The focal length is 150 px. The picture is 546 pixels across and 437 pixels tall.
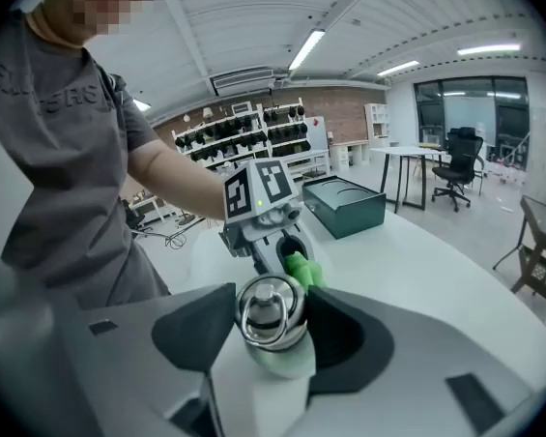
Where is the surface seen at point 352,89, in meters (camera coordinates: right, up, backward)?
(2.392, 3.859, -3.179)

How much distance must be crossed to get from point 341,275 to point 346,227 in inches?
4.53

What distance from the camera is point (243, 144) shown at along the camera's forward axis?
2998 mm

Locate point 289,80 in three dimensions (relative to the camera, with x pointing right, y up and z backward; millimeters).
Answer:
(403, 3314, -2709)

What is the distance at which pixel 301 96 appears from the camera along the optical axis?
10.287ft

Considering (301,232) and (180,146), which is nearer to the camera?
(301,232)

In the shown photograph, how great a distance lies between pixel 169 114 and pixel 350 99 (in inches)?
198.35

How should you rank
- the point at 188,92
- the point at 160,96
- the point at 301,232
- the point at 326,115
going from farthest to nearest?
1. the point at 326,115
2. the point at 188,92
3. the point at 160,96
4. the point at 301,232

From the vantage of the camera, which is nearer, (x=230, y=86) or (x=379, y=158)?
(x=230, y=86)

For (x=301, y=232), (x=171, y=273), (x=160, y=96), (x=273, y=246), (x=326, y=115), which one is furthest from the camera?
(x=326, y=115)

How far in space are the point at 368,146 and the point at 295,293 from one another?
5191 millimetres

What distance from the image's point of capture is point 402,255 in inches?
8.98

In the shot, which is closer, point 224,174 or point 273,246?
point 273,246

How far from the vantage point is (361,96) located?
328.2 centimetres

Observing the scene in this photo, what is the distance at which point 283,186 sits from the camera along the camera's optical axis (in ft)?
0.606

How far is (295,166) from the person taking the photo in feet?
7.769

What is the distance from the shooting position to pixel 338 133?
145.42 inches

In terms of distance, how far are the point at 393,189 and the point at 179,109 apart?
16.116 ft

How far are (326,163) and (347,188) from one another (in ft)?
6.765

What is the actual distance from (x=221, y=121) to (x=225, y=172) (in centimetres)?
114.7

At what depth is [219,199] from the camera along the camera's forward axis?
0.773ft

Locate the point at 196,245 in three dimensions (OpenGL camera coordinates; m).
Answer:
(-0.258, -0.091, -0.457)

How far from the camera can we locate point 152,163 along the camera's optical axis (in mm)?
219
